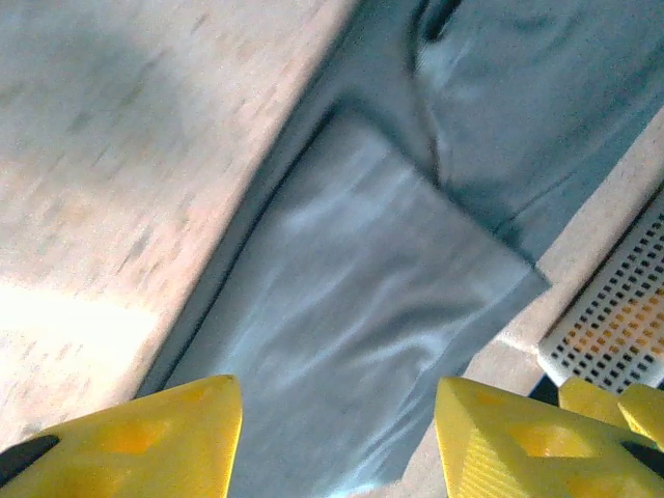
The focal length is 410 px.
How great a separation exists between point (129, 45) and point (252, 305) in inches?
3.58

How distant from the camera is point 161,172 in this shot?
4.34 inches

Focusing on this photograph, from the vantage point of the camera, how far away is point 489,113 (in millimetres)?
186

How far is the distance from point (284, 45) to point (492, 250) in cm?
13.6

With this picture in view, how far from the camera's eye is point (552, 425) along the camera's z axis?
0.069 meters

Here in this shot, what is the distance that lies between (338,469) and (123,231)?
191 millimetres

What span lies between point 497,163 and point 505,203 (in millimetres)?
23

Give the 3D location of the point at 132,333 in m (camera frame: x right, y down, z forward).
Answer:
(-0.065, 0.028, 0.130)

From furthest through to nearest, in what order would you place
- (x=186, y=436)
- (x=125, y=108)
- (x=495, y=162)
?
(x=495, y=162) > (x=125, y=108) > (x=186, y=436)

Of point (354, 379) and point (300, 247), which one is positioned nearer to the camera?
point (300, 247)

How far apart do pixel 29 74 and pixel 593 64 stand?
0.244m

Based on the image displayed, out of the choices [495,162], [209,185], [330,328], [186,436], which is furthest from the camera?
[495,162]

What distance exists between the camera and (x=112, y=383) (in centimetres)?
13.6

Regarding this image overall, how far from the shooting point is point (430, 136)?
16.9cm

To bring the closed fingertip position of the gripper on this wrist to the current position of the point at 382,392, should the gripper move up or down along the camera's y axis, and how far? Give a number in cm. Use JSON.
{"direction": "down", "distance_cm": 4.3}

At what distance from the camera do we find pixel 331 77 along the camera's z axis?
12.7 centimetres

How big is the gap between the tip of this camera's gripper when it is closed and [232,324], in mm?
66

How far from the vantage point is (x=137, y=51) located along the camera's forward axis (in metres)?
0.093

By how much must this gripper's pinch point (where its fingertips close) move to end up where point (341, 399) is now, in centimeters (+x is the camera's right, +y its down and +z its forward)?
(0.4, 4.3, 11.2)

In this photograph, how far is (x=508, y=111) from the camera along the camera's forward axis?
0.192 meters

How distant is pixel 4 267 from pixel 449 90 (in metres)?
0.159

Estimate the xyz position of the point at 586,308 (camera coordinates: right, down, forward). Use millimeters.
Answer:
(286, 67, 448)

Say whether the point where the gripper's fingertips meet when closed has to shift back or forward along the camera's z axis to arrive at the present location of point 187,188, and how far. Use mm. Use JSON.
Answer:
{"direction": "forward", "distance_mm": 24}

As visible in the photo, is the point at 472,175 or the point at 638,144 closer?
the point at 472,175

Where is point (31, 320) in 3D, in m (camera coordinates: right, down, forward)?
(-0.082, 0.020, 0.109)

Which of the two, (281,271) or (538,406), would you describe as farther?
(281,271)

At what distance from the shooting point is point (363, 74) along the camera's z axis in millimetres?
133
